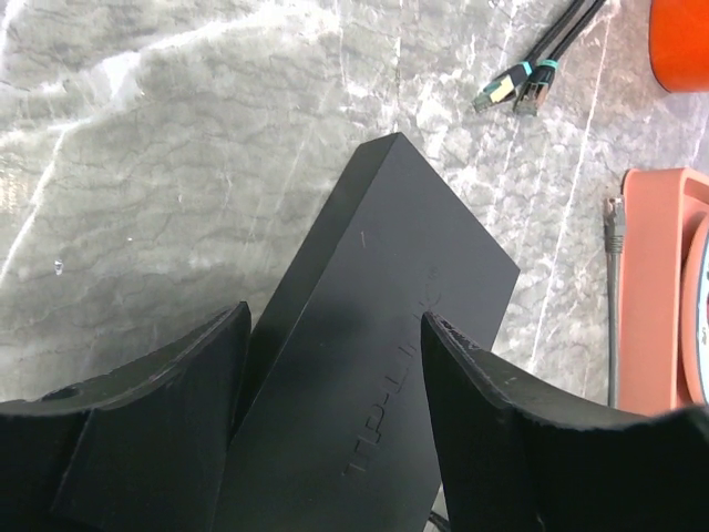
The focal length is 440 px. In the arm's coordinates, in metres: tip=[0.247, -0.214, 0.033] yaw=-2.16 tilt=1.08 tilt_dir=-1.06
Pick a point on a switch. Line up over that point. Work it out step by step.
Switch: pixel (388, 333)
Spot straight below the gripper: (335, 320)
Error right in the image ~ 0.023 m
Error up in the image ~ -0.006 m
Image right, in the arm's axes = (cos(yaw), sin(yaw)) = (cos(-2.16), sin(-2.16)) = (-0.556, -0.831)
Image up, in the arm's axes = (-sin(yaw), cos(yaw)) = (0.831, -0.556)
Move = error right * image right + error up * image up = 0.023 * (-0.556, -0.831) + (-0.006) * (0.831, -0.556) = (-0.018, -0.016) m
Goal = tip + move = (0.247, -0.214) + (-0.018, -0.016) = (0.229, -0.230) m
Distance to move = sqrt((-0.018)**2 + (-0.016)**2) = 0.024 m
Already lined up (within 0.02 m)? 0.024 >= 0.02, so no
